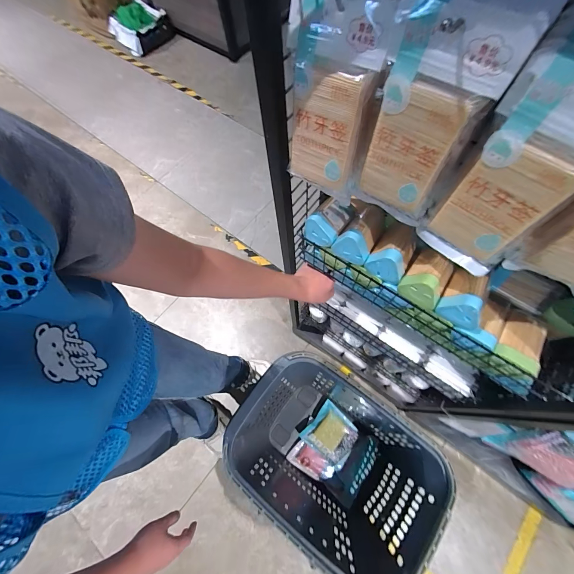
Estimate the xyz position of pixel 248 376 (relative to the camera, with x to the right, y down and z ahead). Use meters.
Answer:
(-0.151, 0.346, 1.095)

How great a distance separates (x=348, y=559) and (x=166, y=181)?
1845 millimetres

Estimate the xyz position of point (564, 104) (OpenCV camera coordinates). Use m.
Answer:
(0.174, -0.114, 0.176)

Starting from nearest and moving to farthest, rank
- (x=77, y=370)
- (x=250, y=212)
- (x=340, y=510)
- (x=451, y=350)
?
1. (x=77, y=370)
2. (x=451, y=350)
3. (x=340, y=510)
4. (x=250, y=212)

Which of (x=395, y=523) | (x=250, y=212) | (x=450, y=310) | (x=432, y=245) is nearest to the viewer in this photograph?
(x=432, y=245)

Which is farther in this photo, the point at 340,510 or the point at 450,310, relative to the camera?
the point at 340,510

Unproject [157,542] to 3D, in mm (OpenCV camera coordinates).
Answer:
(-184, 363, 401)

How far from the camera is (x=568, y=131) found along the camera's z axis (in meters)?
0.183

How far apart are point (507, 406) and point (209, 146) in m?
1.928

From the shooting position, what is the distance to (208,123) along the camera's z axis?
1872 mm

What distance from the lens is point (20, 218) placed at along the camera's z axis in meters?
0.115

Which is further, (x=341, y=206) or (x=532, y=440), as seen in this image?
(x=532, y=440)

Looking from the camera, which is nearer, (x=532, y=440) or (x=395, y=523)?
(x=532, y=440)

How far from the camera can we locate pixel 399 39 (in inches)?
7.87

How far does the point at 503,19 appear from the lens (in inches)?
6.52

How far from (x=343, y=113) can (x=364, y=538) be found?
100.5cm

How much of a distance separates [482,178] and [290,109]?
202 mm

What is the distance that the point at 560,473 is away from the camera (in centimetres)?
49.3

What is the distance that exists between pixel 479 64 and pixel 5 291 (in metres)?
0.292

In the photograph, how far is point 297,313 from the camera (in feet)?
3.591

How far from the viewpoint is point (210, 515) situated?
3.245ft

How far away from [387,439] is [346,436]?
0.478 feet

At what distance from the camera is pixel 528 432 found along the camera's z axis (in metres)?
0.487
